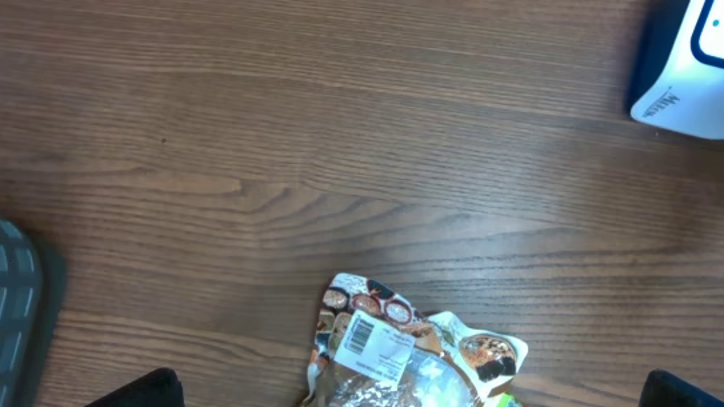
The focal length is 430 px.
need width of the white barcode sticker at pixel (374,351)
4.8 centimetres.
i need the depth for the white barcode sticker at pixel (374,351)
30.5 centimetres.
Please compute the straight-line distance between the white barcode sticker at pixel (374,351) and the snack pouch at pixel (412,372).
3.1 centimetres.
